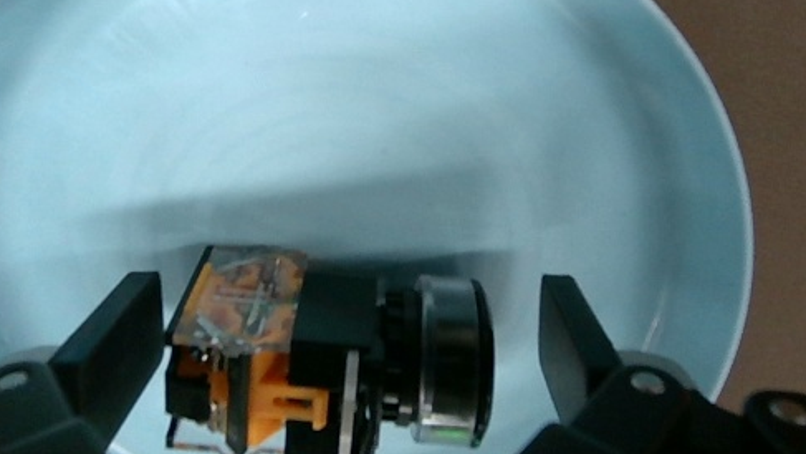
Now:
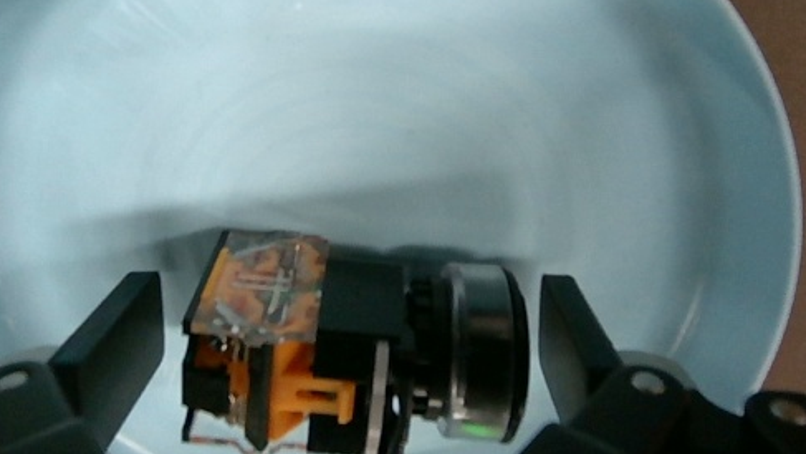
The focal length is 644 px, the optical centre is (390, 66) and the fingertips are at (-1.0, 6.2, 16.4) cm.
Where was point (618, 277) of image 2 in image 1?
[586, 281]
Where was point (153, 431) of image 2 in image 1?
[139, 437]
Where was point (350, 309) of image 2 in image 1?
[324, 321]
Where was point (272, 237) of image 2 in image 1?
[253, 252]
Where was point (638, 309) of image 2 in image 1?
[608, 309]
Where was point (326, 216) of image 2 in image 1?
[307, 226]
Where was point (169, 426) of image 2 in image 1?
[154, 433]
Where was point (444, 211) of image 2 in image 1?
[417, 220]
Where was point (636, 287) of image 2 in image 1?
[604, 290]
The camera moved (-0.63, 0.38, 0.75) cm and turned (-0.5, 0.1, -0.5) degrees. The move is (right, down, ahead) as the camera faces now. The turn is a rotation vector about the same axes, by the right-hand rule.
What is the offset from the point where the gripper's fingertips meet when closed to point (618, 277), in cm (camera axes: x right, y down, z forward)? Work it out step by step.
Match in image 1: (586, 281)
Lens distortion: small
With the camera's turn undone = (586, 281) rotated by (0.5, -0.1, 0.5) degrees = (582, 276)
Shift in x = 582 − 618 = -36 px
Pixels from centre = 582 − 390 = 192 px
Depth = (focal length × move right − pixels from centre × move ahead) ÷ shift = (644 × (-0.63) − 192 × 0.75) ÷ (-36) = (-405.72 − 144) ÷ (-36) = -549.72 ÷ (-36) = 15.3 cm
Right of the camera = (x − centre x) × depth ÷ focal length = (618 − 390) × 15.3 ÷ 644 = 5.4 cm
Down from the camera = (y − centre y) × depth ÷ focal length = (277 − 66) × 15.3 ÷ 644 = 5.0 cm
From the fingertips = (right, down, depth) − fingertips = (5.4, 5.0, 15.3) − (-1.0, 6.2, 16.4) = (6.4, -1.2, -1.1) cm
Would the fingertips close on that exact spot? no
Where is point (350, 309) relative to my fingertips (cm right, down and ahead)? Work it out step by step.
Match in image 1: (324, 321)
Lens distortion: small
With the camera's turn undone = (324, 321) rotated by (0.5, -0.1, 0.5) degrees = (321, 314)
Shift in x = 321 − 350 = -29 px
Pixels from centre = 321 − 390 = -69 px
Depth = (focal length × move right − pixels from centre × move ahead) ÷ shift = (644 × (-0.63) − (-69) × 0.75) ÷ (-29) = (-405.72 − (-51.75)) ÷ (-29) = -353.97 ÷ (-29) = 12.2 cm
Right of the camera = (x − centre x) × depth ÷ focal length = (350 − 390) × 12.2 ÷ 644 = -0.8 cm
Down from the camera = (y − centre y) × depth ÷ focal length = (309 − 66) × 12.2 ÷ 644 = 4.6 cm
From the fingertips = (right, down, depth) − fingertips = (-0.8, 4.6, 12.2) − (-1.0, 6.2, 16.4) = (0.2, -1.6, -4.2) cm
Would the fingertips close on that exact spot? no
